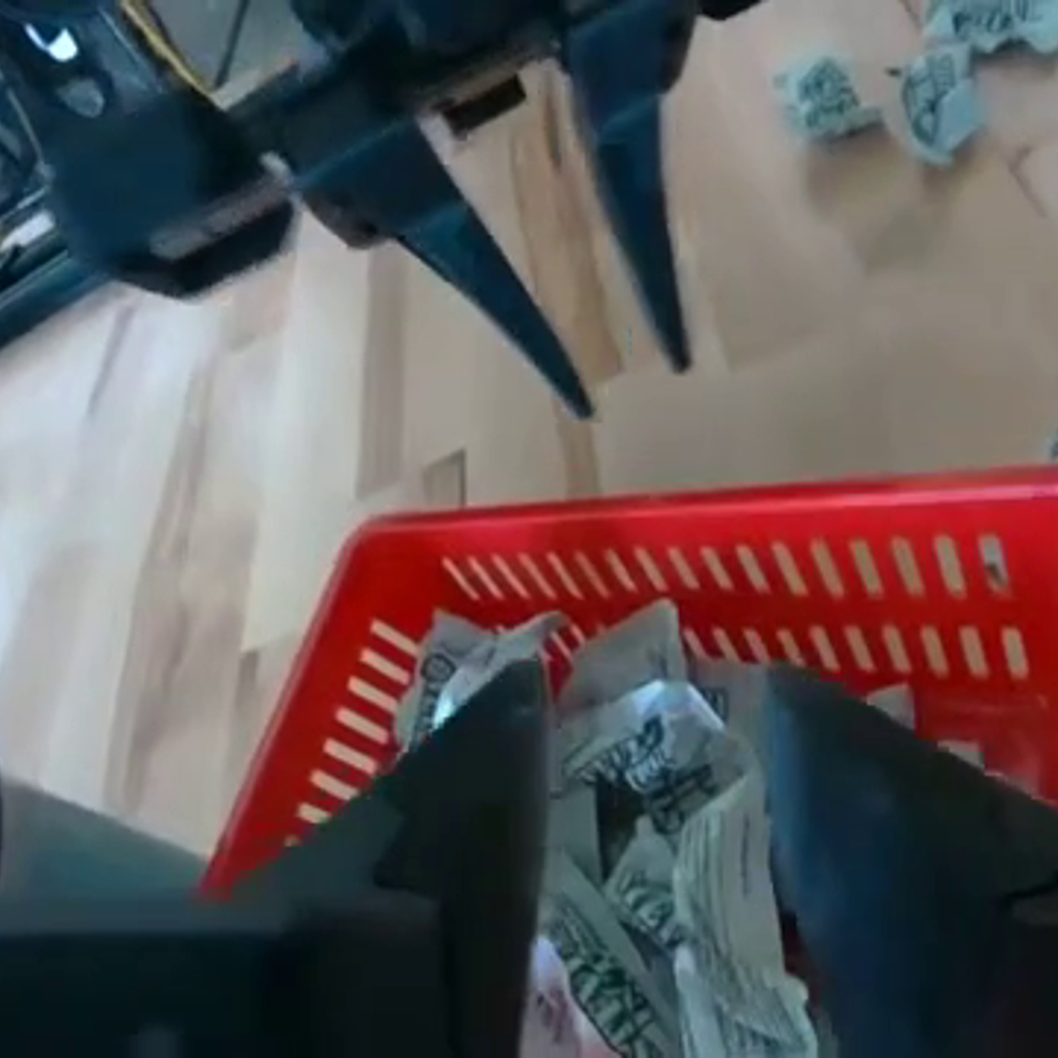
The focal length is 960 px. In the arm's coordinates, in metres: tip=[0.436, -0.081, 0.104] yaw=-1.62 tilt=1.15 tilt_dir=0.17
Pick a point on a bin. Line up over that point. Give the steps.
Bin: at (800, 574)
Going straight down, the gripper lands at: (861, 967)
Offset right in the image ≈ 0.011 m, ignoring height (the point only appears left of the landing spot because of the viewpoint)
Offset up in the image ≈ 0.053 m
Image right, in the arm's axes = (cos(yaw), sin(yaw)) = (cos(-1.62), sin(-1.62)) = (-0.049, -0.999)
Image up, in the arm's axes = (-sin(yaw), cos(yaw)) = (0.999, -0.049)
Move = offset right × image right + offset up × image up = 0.011 × (-0.049, -0.999) + 0.053 × (0.999, -0.049) = (0.052, -0.014) m
Goal = tip + move = (0.436, -0.081) + (0.052, -0.014) = (0.488, -0.095) m
Length of the move = √(0.052² + (-0.014)²) = 0.054 m
Already lined up (within 0.02 m)? 0.054 ≥ 0.02, so no
